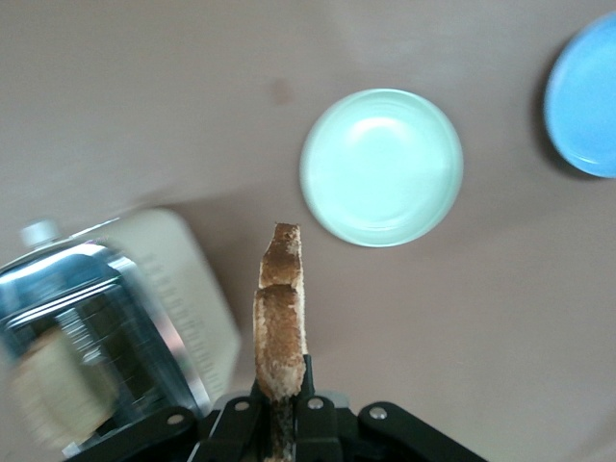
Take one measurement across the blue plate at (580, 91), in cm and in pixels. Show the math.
Physical size ≈ 16.7 cm
Edges: (579, 33), (579, 168)
Size in pixels = 168 - 33 = 135 px
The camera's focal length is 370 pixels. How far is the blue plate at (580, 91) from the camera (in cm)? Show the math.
Depth = focal length · physical size / size in pixels = 370 · 16.7 / 135 = 45.8 cm
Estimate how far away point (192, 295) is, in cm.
41.4
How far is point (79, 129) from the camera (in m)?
0.469
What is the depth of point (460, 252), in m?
0.528
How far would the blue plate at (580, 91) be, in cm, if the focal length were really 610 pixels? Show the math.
Depth = focal length · physical size / size in pixels = 610 · 16.7 / 135 = 75.5 cm
